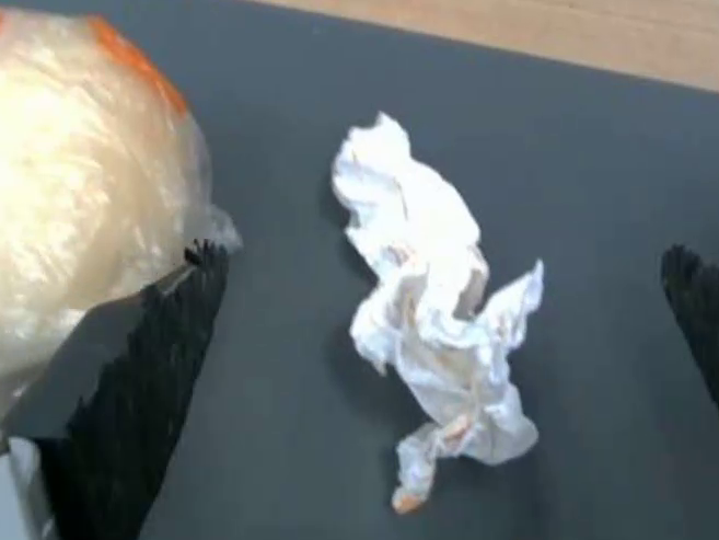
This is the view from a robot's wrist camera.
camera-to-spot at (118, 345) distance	3.4 inches
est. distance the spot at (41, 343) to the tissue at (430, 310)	3.6 inches
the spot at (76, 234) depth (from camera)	5.1 inches
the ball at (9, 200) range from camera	5.0 inches
